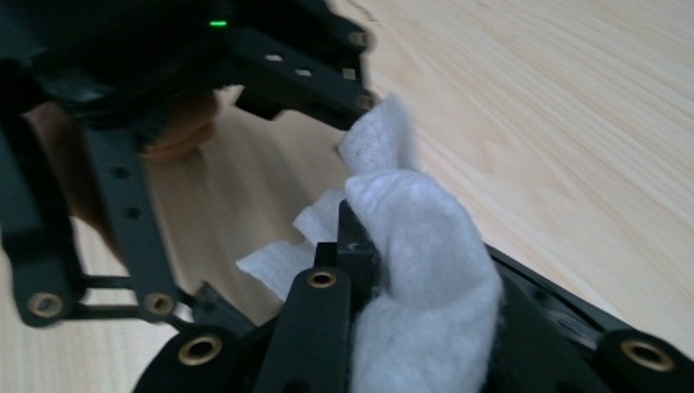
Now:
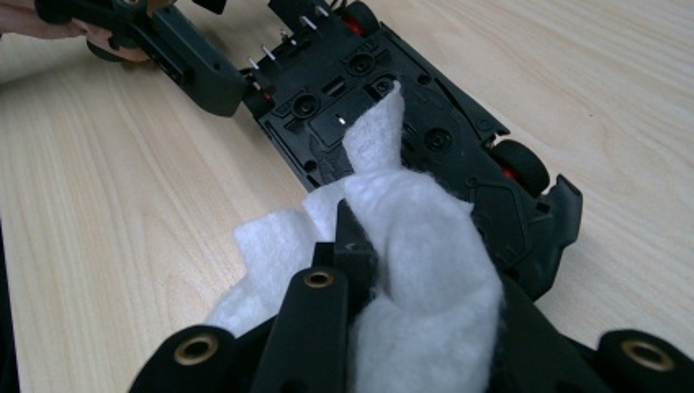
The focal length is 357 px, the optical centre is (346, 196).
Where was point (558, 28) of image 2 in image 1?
[687, 218]
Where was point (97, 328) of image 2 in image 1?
out of view
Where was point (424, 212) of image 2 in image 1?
moved
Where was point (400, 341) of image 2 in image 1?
moved
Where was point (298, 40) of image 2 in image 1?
moved
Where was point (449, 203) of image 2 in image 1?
moved
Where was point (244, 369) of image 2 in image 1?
on the gripper
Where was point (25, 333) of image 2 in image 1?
out of view
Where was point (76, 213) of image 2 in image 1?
[58, 369]
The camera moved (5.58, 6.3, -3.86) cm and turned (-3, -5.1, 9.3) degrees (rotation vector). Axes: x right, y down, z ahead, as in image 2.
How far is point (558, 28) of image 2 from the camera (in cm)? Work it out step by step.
Same point in image 1: (687, 218)
Lens distortion: small
Corrected for the turn = (687, 218) rotated by (3, 5.1, -9.3) degrees = (752, 137)
Parallax in x = 752 - 558 = 194 px
Pixels from centre = 752 - 346 = 406 px
Depth = (focal length * move right - pixels from centre * move ahead) / parallax = (357 * 5.58 - 406 * (-3.86)) / 194 = (1992.06 - (-1567.16)) / 194 = 3559.22 / 194 = 18.3 cm
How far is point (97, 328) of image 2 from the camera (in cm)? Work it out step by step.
Same point in image 1: out of view, so can't triangulate
Depth ~ 14.6 cm
